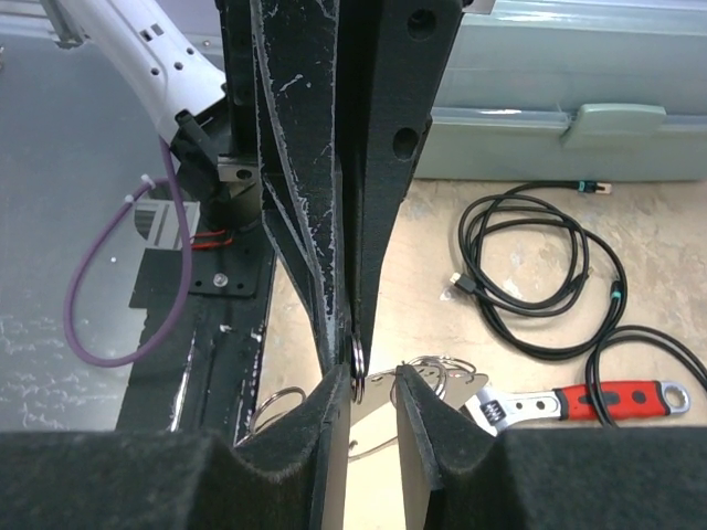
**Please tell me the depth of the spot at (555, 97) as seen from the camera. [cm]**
Depth: 45.3 cm.

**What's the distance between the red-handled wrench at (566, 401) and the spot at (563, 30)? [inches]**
They're about 12.9 in apart.

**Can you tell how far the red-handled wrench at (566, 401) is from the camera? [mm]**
That's 426 mm.

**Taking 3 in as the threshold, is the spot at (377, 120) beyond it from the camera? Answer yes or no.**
Yes.

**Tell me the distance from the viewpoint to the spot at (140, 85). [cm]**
39.0 cm.

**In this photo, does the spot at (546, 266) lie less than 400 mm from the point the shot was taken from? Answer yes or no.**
No.

